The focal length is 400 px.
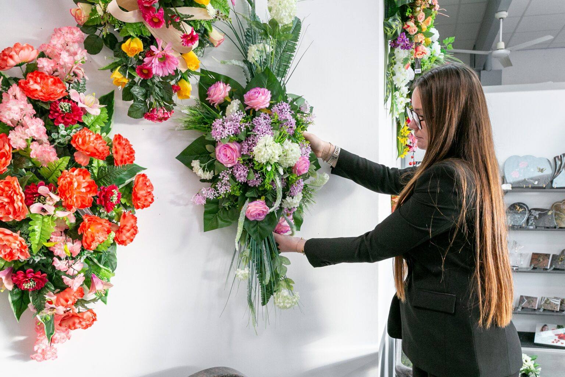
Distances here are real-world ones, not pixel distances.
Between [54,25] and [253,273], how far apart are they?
40.1 inches

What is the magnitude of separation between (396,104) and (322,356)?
4.05 ft

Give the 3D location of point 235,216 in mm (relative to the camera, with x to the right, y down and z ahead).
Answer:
(-166, 99, 1431)

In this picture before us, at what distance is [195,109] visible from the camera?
1.35 m

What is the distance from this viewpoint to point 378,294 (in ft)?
5.17

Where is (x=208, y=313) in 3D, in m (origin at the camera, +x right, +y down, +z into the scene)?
(-0.28, 0.48, 1.53)

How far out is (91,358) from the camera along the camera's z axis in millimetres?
1395

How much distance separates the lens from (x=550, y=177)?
4.62m

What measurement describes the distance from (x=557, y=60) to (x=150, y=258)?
7951 millimetres

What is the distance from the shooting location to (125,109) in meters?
1.36

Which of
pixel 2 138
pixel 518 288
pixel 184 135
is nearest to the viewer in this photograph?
pixel 2 138

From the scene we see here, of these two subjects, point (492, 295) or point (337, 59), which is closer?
point (492, 295)

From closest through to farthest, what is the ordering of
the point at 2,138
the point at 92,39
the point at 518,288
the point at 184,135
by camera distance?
the point at 2,138, the point at 92,39, the point at 184,135, the point at 518,288

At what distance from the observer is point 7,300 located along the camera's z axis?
1.17 m

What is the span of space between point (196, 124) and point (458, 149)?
0.88m

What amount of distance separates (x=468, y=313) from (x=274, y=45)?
1090 millimetres

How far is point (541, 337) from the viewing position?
169 inches

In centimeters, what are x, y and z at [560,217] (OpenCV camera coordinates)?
(320, 34, 461)

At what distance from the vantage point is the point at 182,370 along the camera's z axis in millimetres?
1528

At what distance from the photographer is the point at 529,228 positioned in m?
4.69

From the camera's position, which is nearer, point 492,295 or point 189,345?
point 492,295

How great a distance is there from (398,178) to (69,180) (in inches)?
45.7

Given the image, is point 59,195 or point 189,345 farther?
point 189,345
